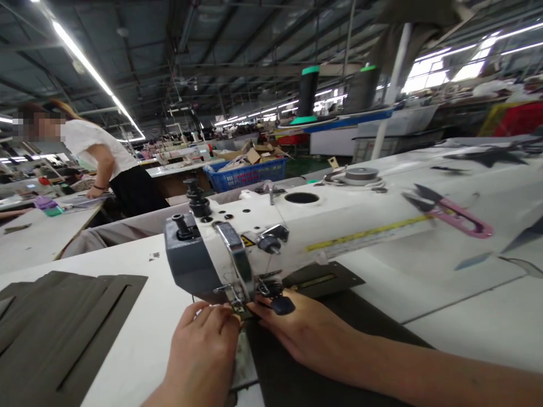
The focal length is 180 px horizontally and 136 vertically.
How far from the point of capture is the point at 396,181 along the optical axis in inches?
8.51

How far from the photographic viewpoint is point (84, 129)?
2.119 ft

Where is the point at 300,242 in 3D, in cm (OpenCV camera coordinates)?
(2.3, 4.5, 16.9)

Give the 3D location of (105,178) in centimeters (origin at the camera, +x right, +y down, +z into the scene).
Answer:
(-97.1, -20.5, 81.6)

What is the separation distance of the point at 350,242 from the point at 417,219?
0.074m

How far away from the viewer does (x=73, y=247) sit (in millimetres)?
483

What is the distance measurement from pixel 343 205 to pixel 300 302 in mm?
178

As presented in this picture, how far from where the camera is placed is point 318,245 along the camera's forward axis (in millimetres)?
179

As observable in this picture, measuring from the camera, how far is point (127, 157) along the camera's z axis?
0.825 m

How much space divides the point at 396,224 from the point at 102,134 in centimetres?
125.9

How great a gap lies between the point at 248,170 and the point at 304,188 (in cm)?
124.6

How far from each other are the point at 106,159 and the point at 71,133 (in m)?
0.222

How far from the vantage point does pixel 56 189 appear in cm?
115.8

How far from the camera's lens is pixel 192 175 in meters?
1.803

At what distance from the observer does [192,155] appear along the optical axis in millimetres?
1679

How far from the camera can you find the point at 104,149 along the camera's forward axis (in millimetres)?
733

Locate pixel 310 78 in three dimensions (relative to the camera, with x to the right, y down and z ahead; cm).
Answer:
(7.4, -34.3, 40.8)
